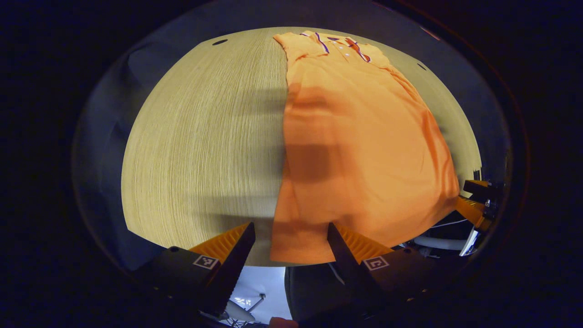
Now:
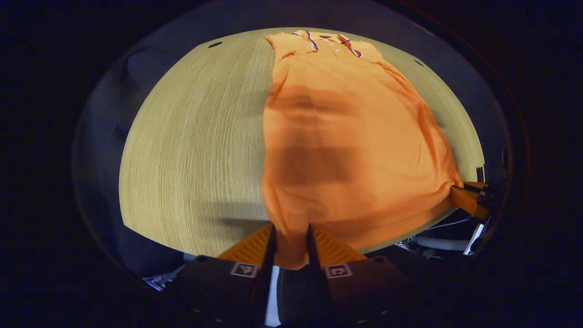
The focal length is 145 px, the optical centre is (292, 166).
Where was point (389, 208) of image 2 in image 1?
[396, 209]
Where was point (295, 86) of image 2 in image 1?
[311, 91]
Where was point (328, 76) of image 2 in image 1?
[341, 81]
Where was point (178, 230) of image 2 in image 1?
[192, 237]
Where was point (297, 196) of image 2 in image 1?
[318, 200]
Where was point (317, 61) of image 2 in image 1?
[328, 65]
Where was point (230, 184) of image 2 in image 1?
[251, 190]
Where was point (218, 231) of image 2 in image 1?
hidden
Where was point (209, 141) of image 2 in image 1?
[225, 145]
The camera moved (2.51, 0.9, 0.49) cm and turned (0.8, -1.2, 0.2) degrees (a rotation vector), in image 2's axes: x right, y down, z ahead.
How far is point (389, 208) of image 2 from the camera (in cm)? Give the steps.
In image 1: (396, 209)
Lens distortion: too large to triangulate
Depth by eye ≈ 13.5 cm
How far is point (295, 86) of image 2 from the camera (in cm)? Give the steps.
In image 1: (311, 91)
Lens distortion: too large to triangulate
Depth by eye ≈ 17.2 cm
